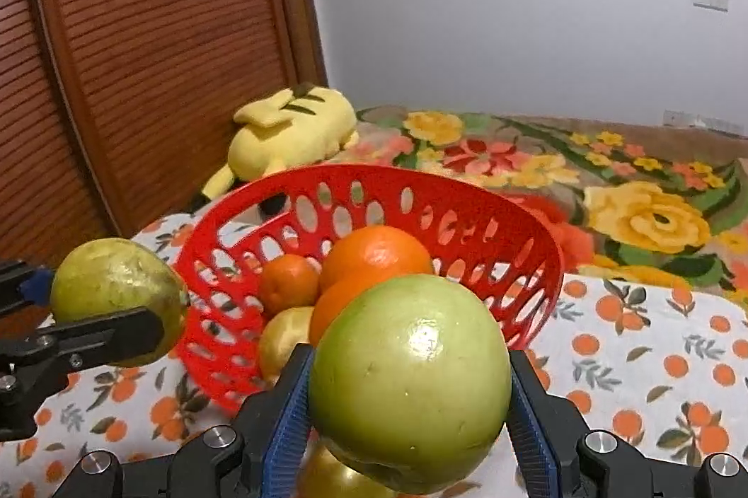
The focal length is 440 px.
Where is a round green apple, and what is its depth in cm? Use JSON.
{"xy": [410, 385], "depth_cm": 8.5}
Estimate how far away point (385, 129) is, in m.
1.303
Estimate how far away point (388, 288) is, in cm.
10.7
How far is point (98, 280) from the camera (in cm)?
14.1
